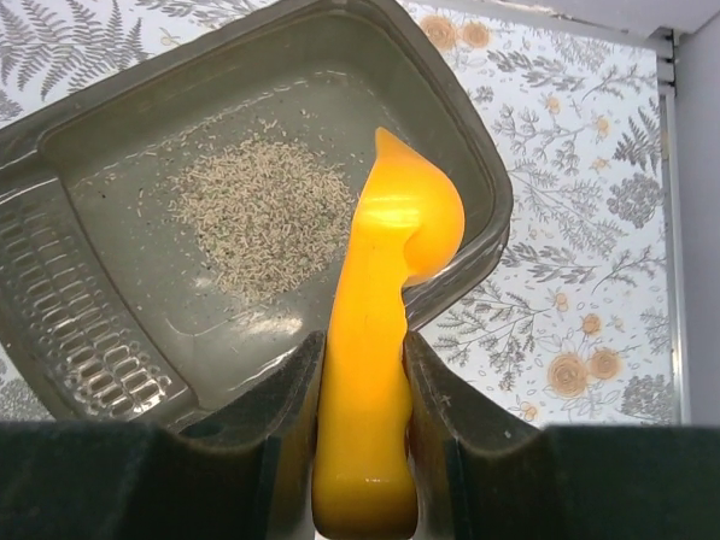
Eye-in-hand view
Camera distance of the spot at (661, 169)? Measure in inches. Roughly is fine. About 19 in.
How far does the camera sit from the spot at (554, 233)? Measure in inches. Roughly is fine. About 18 in.
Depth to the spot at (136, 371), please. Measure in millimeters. About 301 mm.
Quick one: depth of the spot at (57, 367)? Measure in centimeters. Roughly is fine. About 29 cm.
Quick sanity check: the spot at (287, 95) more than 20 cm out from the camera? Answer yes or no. Yes.
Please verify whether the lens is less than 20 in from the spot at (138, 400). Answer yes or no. Yes.
